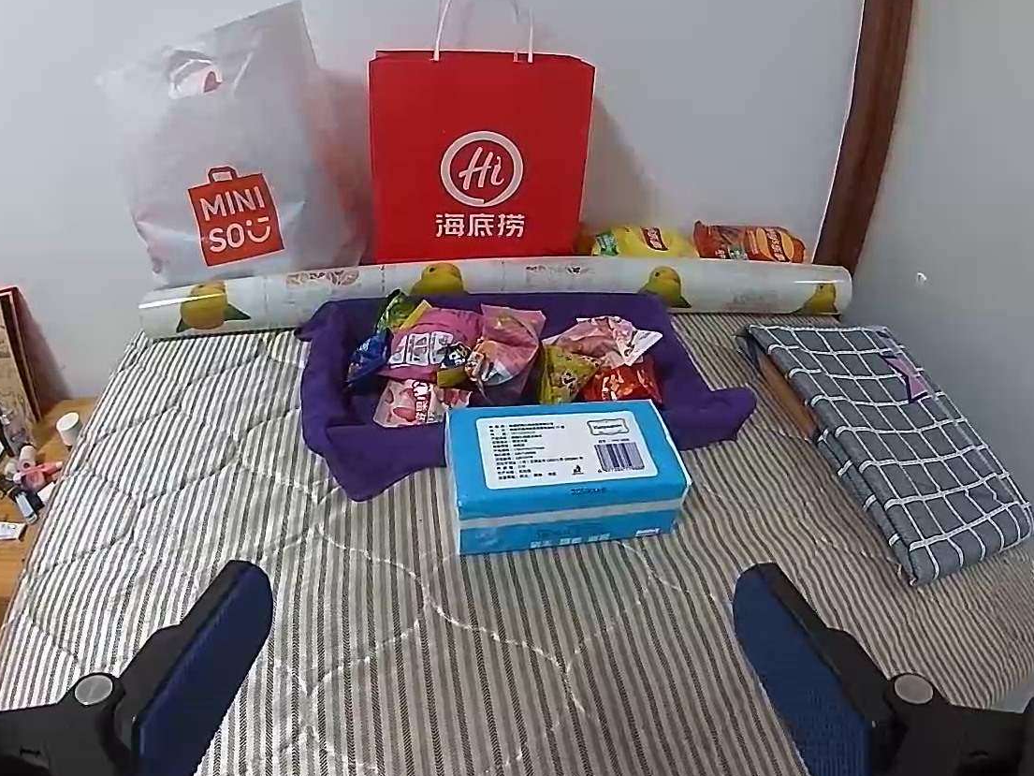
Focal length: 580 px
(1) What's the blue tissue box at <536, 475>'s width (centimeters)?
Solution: Approx. 9.7 cm.
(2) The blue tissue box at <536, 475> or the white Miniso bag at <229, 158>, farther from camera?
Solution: The white Miniso bag.
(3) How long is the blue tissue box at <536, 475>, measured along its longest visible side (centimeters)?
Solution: Approx. 15.6 cm.
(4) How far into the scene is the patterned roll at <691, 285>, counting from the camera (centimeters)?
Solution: Approx. 62.2 cm.
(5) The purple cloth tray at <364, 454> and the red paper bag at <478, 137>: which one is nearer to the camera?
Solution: The purple cloth tray.
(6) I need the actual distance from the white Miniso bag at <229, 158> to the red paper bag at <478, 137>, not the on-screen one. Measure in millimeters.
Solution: Approx. 247 mm.
